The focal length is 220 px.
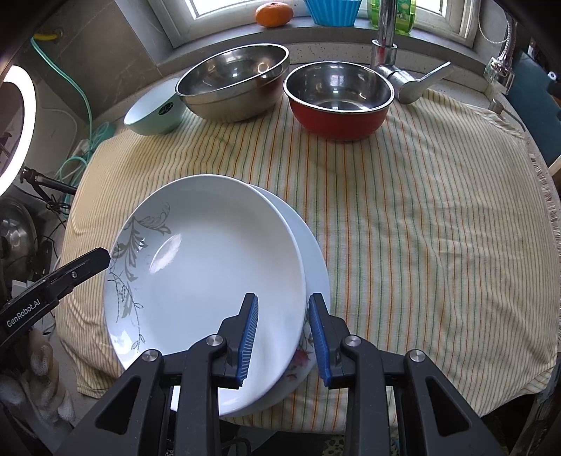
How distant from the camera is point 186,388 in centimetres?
5.1

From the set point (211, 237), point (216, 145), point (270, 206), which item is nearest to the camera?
point (270, 206)

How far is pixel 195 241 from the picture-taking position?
0.172 meters

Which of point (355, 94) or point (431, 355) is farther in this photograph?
point (355, 94)

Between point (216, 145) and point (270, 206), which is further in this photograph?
point (216, 145)

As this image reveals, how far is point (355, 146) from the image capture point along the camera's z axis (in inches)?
7.93

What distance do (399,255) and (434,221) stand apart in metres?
0.054

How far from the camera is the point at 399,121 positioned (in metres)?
0.201

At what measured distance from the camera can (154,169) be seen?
0.795 feet

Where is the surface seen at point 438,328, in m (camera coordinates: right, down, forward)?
(0.136, 0.074, 0.141)

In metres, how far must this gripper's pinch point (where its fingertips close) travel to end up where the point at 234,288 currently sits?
0.044

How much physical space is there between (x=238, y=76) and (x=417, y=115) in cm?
24.1

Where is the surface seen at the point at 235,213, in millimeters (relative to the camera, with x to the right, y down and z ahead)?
(-34, -22, 158)

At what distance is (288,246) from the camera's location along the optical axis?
0.130m

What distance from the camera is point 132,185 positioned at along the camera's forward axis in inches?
9.57

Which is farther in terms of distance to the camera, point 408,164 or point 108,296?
point 408,164

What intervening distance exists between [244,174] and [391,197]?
145mm

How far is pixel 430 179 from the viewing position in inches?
7.07

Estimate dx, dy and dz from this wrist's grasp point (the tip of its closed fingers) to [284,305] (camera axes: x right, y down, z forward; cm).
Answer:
(0.1, 0.2, 0.2)

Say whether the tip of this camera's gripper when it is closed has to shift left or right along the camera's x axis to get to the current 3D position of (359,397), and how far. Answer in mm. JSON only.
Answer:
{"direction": "right", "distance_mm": 22}

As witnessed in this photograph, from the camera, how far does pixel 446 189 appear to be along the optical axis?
0.567ft

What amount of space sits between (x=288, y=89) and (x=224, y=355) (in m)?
0.214

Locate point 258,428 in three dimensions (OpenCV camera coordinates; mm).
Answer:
(-21, 172, 147)

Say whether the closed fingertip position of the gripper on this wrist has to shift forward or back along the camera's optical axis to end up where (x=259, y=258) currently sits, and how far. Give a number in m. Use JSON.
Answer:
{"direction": "forward", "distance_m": 0.021}

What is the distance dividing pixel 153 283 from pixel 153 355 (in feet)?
0.414

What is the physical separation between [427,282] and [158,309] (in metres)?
0.236

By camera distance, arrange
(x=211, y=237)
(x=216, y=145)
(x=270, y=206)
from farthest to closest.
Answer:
(x=216, y=145) > (x=211, y=237) > (x=270, y=206)
